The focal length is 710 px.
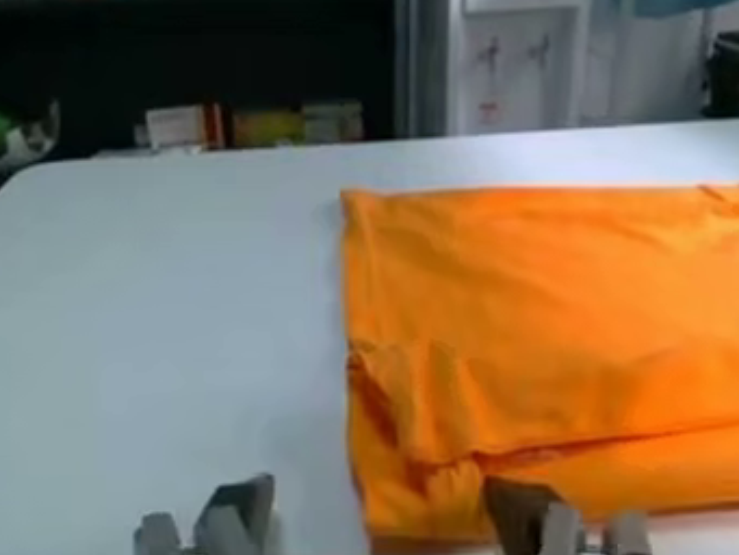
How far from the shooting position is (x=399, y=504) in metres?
0.230

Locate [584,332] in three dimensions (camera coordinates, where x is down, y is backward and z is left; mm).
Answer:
(26, -329, -98)

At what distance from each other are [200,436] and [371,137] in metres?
1.619

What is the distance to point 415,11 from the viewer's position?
163.7cm

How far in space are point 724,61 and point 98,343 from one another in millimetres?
1876

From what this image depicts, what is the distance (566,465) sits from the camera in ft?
0.808

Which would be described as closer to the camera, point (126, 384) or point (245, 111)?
point (126, 384)

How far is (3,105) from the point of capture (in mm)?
1761

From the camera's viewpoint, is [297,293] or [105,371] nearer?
[105,371]

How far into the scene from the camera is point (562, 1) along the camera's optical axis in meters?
1.455

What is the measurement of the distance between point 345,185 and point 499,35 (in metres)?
1.084

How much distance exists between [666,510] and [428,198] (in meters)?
0.277

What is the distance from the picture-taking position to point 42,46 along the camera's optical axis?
170.9cm

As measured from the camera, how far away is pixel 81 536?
22.7 cm

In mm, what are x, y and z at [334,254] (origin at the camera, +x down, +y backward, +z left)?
(-13, -413, 21)

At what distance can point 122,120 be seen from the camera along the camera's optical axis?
1.803 metres

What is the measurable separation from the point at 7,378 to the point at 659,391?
0.903 ft

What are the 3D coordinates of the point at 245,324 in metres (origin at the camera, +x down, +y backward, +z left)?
(0.023, -0.347, 0.061)

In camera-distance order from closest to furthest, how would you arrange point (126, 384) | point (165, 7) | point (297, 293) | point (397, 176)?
point (126, 384), point (297, 293), point (397, 176), point (165, 7)

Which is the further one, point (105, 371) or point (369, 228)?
point (369, 228)

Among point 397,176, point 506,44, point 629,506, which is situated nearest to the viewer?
point 629,506

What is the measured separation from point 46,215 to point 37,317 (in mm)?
149

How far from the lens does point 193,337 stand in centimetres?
33.8
